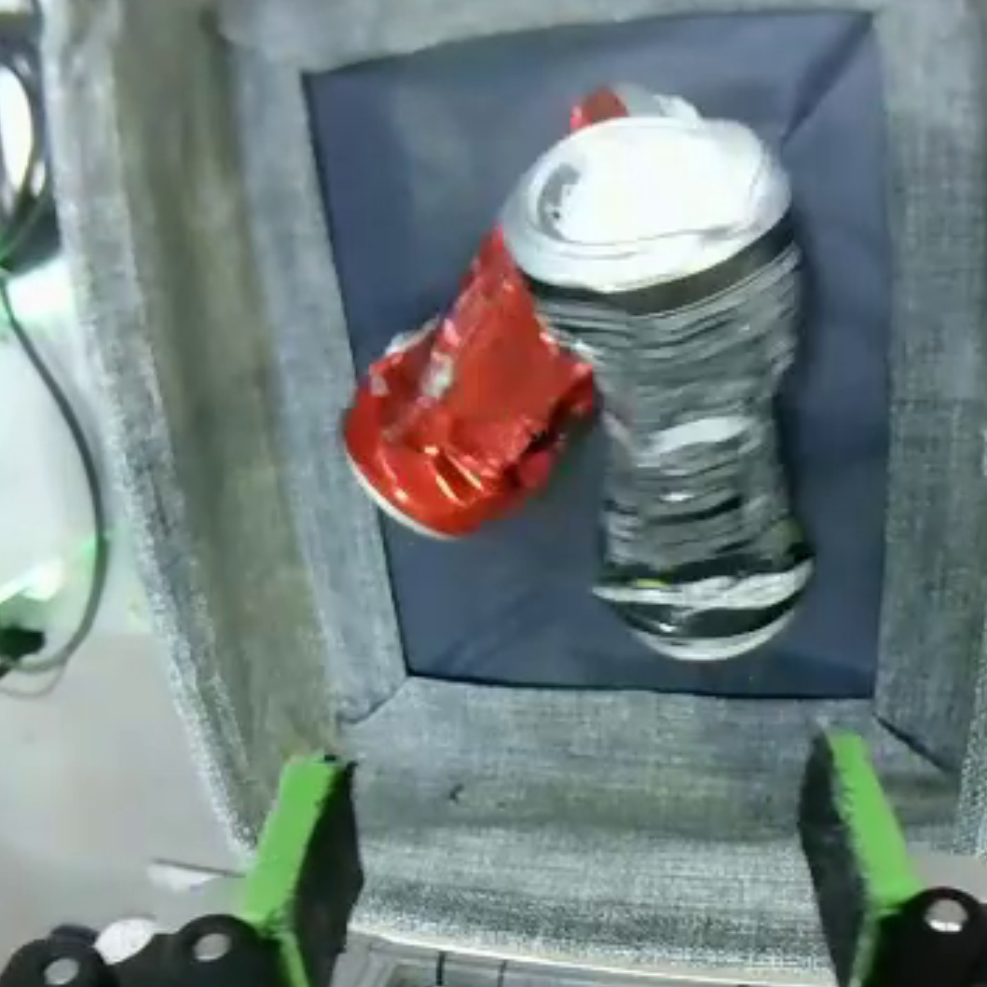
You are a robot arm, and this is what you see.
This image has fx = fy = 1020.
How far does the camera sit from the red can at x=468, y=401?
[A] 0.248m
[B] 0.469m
[A] 0.248m
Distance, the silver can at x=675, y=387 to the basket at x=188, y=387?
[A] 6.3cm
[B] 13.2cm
[B] 13.2cm
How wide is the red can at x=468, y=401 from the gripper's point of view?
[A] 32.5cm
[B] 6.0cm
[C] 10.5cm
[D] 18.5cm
[B] 6.0cm
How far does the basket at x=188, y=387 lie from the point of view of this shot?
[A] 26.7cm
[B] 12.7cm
[A] 26.7cm
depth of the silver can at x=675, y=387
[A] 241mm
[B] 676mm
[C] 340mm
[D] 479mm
[A] 241mm
